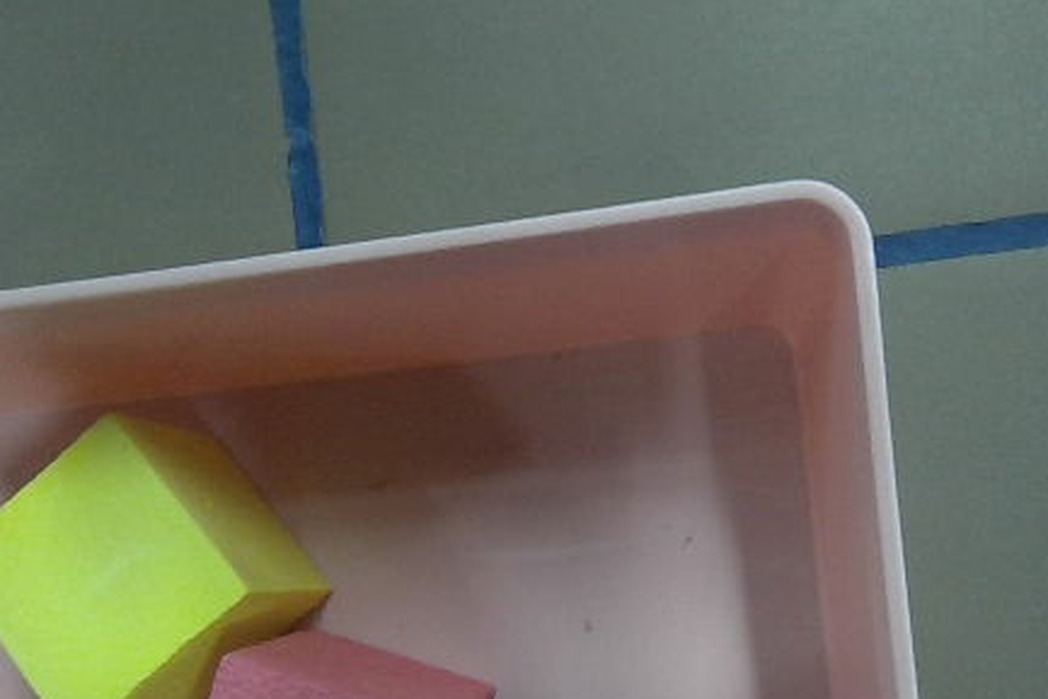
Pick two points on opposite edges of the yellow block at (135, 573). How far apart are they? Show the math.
Real span ~ 8.2 cm
Edge pixels: (17, 667), (251, 483)
Span in the image = sqrt((251 - 17)**2 + (667 - 483)**2) = 298 px
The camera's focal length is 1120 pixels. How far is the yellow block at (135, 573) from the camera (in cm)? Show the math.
Depth = focal length * real span / span in the image = 1120 * 8.2 / 298 = 30.8 cm
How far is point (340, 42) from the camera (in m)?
0.359
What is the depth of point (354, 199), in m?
0.356
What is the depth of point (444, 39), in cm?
35.5
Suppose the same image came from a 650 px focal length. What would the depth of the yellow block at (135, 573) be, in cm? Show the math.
Depth = focal length * real span / span in the image = 650 * 8.2 / 298 = 17.9 cm
